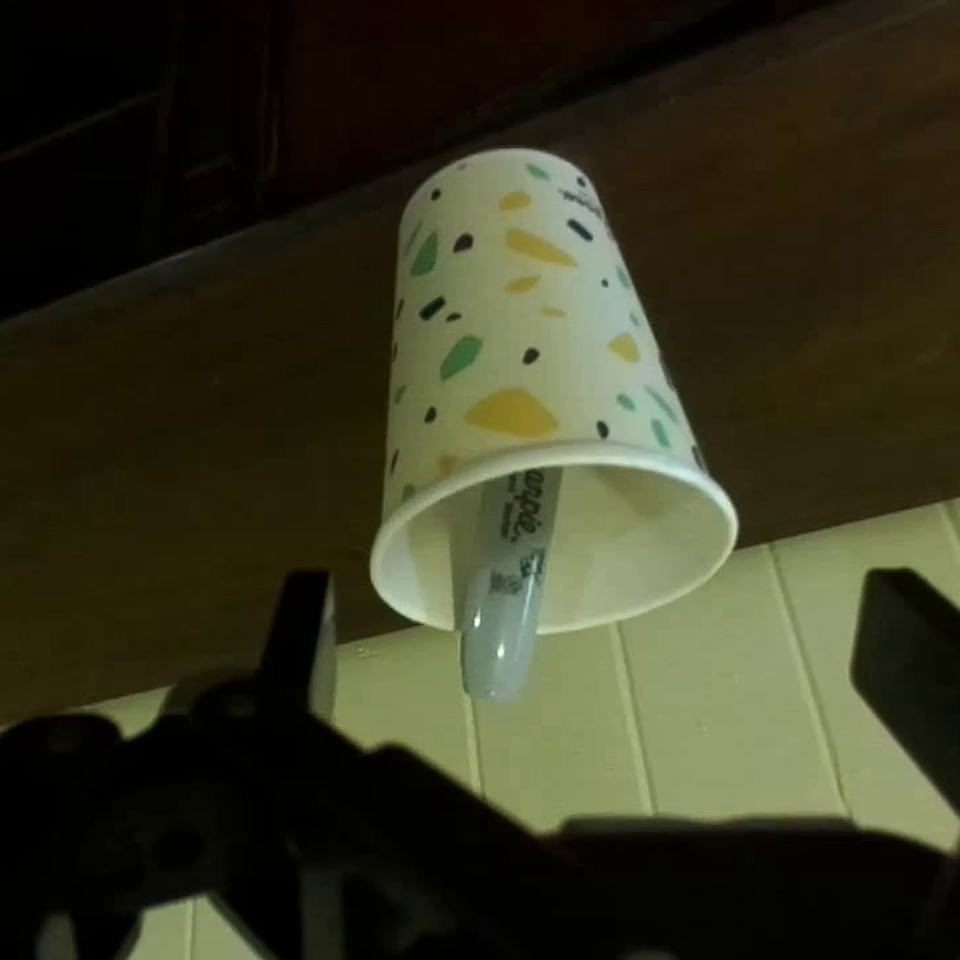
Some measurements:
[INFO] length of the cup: 12.8 centimetres
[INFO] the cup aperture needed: 7.1 centimetres
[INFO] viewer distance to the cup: 22.2 centimetres
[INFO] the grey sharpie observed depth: 25.1 centimetres
